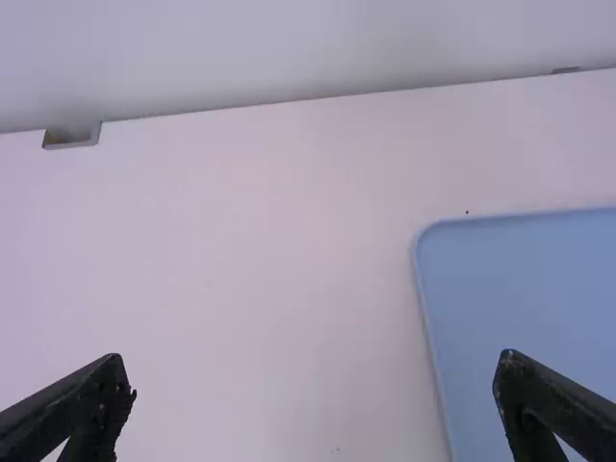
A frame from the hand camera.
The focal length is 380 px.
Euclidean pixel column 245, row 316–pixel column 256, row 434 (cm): 9.3
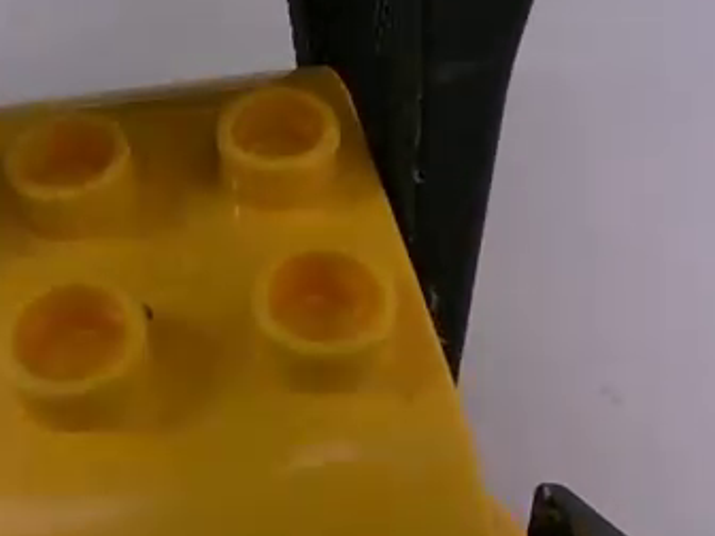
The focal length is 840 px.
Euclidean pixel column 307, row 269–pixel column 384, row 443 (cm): 1.4
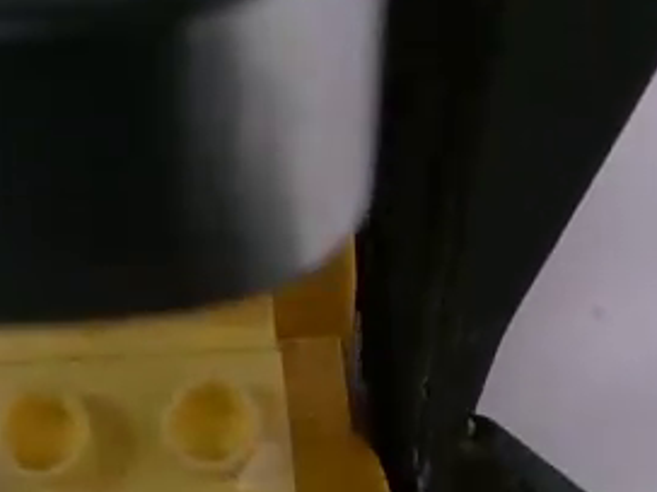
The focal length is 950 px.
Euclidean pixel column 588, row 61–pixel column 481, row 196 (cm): 1.6
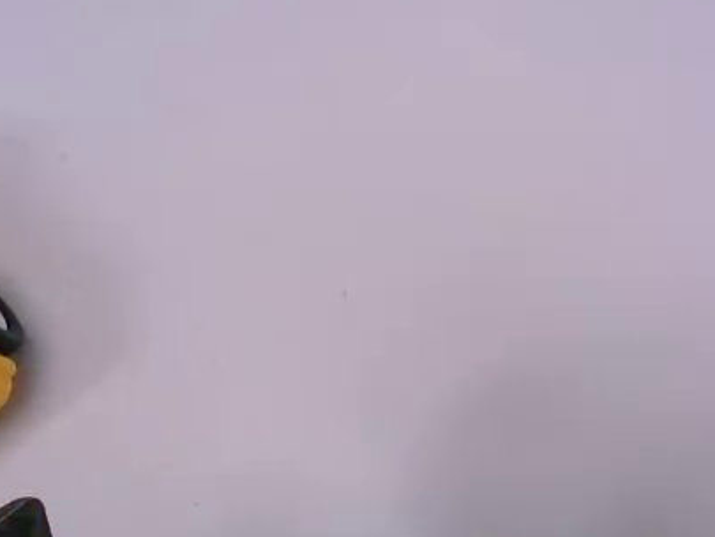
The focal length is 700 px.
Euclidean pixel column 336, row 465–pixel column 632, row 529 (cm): 6.6
